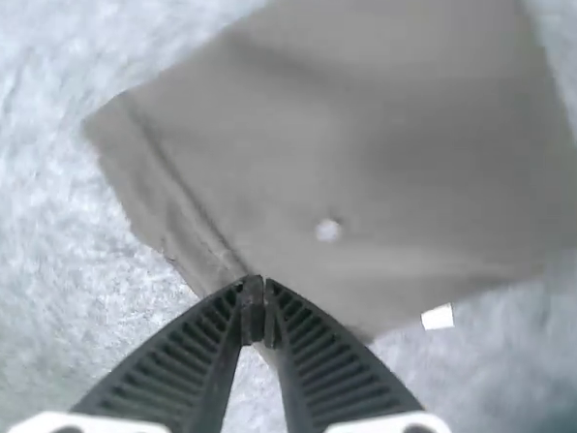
The distance from the camera to the surface at column 304, row 137 is 20 cm.
The z-distance from the camera to the surface at column 320, row 305 is 22 cm.
Measured in 3D, the distance from the surface at column 320, row 305 to the surface at column 256, row 285 is 10 cm.
Going straight from the surface at column 59, row 228 to the surface at column 304, row 137 covers 12 cm.
For the surface at column 171, row 183 versus the surface at column 256, row 285, the deeper object is the surface at column 171, row 183.
From the viewpoint of this photo, the surface at column 59, row 228 is 21 cm away.
The surface at column 9, row 120 is at a depth of 20 cm.
